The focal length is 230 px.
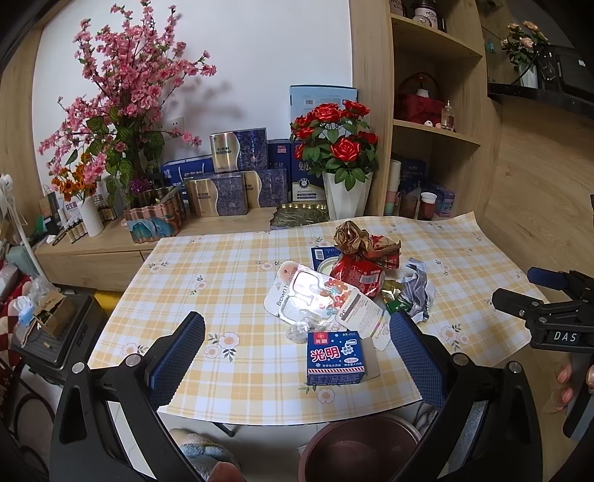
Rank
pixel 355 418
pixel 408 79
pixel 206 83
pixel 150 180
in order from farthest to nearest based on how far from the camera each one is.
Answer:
1. pixel 150 180
2. pixel 206 83
3. pixel 408 79
4. pixel 355 418

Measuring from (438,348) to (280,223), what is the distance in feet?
2.464

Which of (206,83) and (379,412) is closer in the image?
(379,412)

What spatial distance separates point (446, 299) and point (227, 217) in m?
0.795

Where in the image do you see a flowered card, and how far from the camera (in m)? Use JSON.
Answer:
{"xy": [316, 300], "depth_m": 0.405}

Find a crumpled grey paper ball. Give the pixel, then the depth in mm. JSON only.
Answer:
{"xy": [417, 291], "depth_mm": 393}

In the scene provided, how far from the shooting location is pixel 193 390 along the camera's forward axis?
0.285 m

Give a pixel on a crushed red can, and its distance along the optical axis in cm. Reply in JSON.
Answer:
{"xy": [358, 276], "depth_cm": 42.9}

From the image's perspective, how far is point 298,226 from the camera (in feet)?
2.582

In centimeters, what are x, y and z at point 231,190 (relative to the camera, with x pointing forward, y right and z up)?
(83.1, -24.6, 21.5)

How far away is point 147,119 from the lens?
70.1cm

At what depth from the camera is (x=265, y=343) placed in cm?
37.3

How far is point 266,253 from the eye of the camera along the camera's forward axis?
60.7 centimetres

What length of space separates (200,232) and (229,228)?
0.361 feet

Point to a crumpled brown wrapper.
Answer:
[362, 239]

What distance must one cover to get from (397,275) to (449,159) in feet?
2.279

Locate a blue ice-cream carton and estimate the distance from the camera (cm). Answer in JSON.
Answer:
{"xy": [335, 357], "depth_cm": 30.7}

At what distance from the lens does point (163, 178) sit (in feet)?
2.893

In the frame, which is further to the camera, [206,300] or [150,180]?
[150,180]

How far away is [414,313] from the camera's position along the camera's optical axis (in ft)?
1.196

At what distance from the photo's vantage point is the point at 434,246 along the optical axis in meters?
0.616

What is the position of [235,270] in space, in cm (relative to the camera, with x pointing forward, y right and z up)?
(54.8, -14.6, -6.0)
